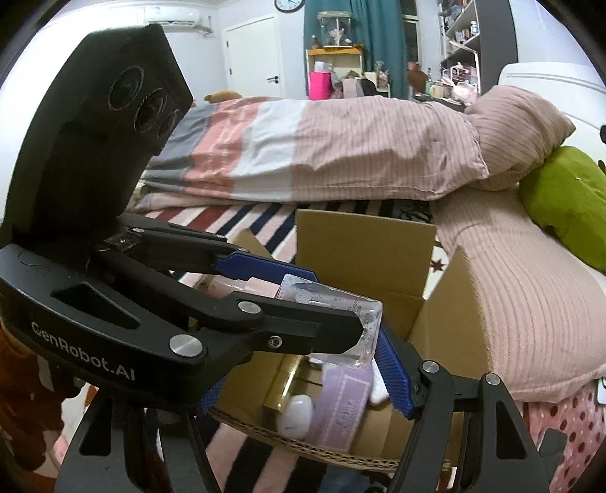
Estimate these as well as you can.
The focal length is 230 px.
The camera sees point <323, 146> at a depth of 471mm.
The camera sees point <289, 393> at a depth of 212mm.
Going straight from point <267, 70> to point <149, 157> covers 3345mm.
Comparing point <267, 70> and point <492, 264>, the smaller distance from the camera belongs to point <492, 264>.
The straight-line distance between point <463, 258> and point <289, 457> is 249mm.
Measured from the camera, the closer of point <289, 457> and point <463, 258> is point <463, 258>.
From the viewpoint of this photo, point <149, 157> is 98mm away.
